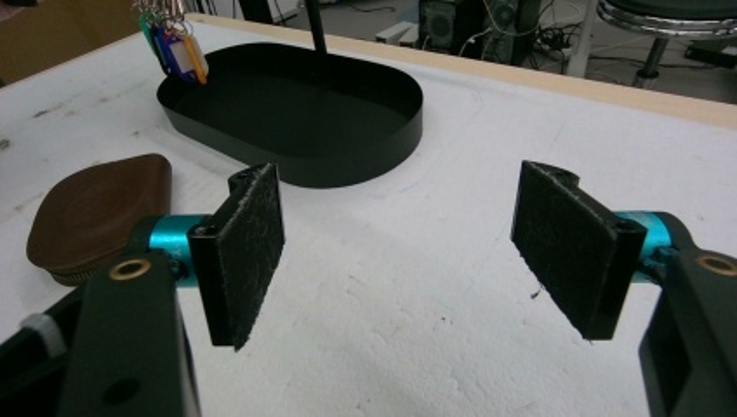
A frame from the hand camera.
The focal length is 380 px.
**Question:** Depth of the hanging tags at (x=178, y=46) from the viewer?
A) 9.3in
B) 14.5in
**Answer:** B)

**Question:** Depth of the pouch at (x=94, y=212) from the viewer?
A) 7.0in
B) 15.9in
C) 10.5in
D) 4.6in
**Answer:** C)

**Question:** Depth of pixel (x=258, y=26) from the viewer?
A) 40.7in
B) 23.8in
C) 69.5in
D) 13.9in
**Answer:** B)

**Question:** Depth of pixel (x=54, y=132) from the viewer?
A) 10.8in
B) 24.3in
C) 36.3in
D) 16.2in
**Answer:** D)

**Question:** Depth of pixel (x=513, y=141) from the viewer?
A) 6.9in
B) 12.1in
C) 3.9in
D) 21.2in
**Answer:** B)

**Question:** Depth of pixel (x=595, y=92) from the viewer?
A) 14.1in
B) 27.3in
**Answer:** A)

